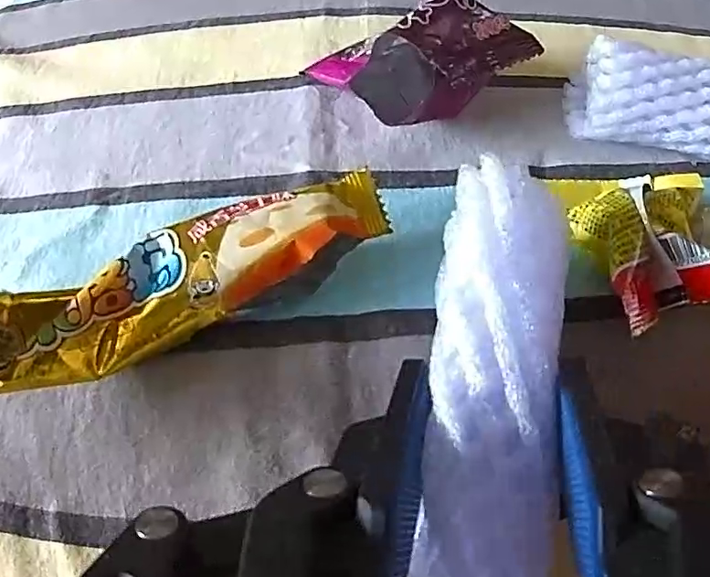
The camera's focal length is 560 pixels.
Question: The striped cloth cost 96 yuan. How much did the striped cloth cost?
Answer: The striped cloth cost 96 yuan.

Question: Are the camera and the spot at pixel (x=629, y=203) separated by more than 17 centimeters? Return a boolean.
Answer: False

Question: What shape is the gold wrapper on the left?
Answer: It is long and narrow, like a stick.

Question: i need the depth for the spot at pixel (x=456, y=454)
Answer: Approximately 9.7 centimeters.

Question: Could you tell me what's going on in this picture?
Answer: A gripper with blue-lined jaws holds a piece of white foam netting above a striped cloth, where colourful snack wrappers and another piece of foam netting are lying.

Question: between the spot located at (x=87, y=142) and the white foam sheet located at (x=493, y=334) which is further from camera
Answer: The spot located at (x=87, y=142) is the more distant one.

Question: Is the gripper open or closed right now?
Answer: Closed around white foam netting

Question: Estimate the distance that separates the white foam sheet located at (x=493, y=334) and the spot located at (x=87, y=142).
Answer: Close to 16.2 centimeters.

